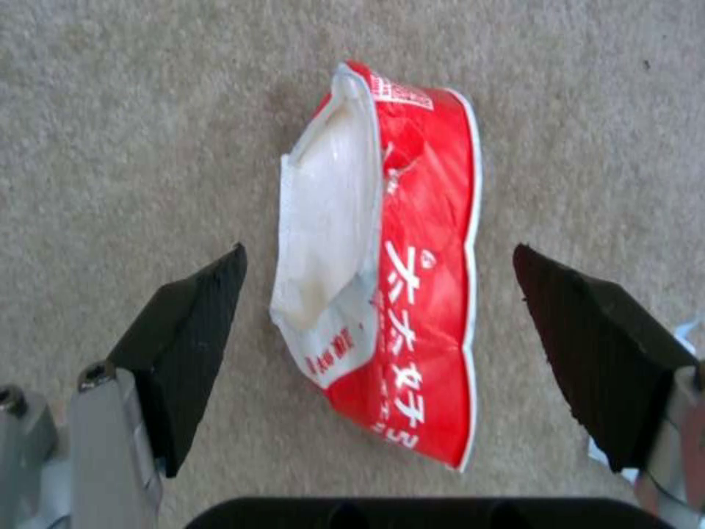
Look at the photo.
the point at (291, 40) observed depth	7.1in
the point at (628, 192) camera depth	9.9in
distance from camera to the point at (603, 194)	9.5in
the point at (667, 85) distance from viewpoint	11.0in
